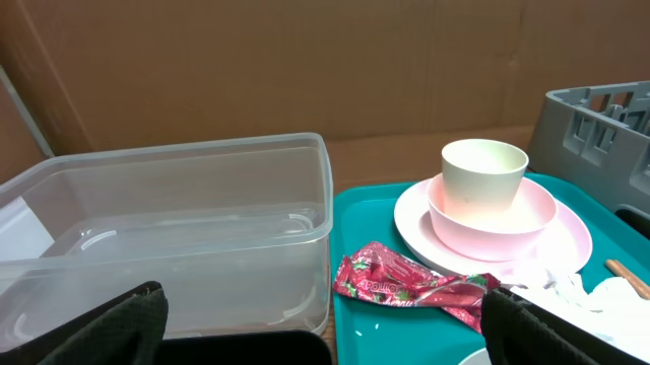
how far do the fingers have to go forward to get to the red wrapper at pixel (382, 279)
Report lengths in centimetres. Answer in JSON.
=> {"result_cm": 14.4}
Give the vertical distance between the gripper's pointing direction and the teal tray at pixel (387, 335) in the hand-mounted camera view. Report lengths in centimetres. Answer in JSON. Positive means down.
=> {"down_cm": 15.3}
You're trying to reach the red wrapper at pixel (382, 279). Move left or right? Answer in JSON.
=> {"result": "right"}
